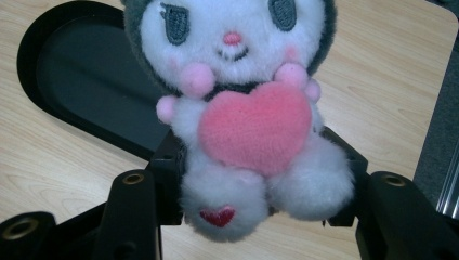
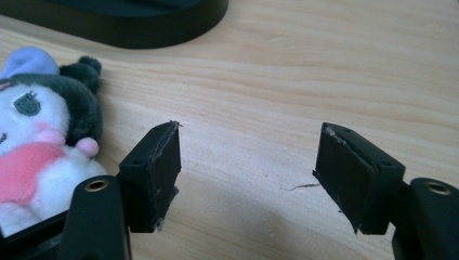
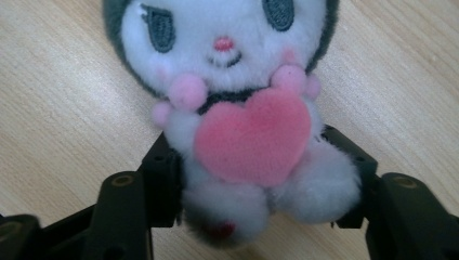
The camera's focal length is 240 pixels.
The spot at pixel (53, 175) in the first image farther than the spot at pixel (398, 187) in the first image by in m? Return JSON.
{"value_m": 0.226}
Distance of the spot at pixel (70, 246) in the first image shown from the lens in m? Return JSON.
{"value_m": 0.061}
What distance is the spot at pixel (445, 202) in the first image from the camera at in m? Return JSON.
{"value_m": 0.942}
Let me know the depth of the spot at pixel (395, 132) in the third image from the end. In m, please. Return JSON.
{"value_m": 0.316}
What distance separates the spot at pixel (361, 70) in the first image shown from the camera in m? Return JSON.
{"value_m": 0.327}
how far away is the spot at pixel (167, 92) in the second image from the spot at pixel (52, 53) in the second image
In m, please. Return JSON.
{"value_m": 0.107}
